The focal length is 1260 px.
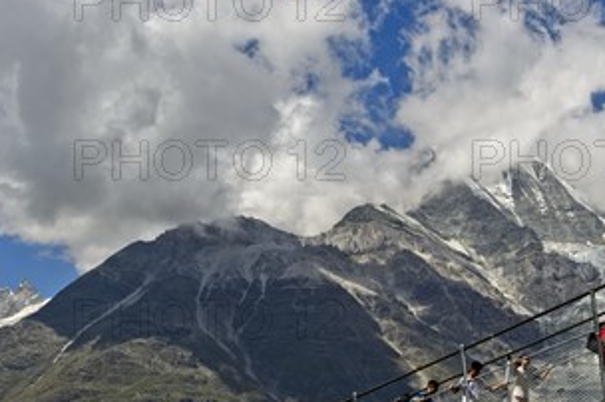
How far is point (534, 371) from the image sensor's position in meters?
29.2

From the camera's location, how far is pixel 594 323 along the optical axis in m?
27.6

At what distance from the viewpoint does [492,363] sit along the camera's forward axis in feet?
101

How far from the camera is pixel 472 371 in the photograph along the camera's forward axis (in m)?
30.4

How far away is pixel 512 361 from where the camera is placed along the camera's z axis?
29.3 metres

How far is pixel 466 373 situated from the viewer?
30185 mm

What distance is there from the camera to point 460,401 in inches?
1225

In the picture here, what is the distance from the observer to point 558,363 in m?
29.2

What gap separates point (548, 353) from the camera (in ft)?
98.4
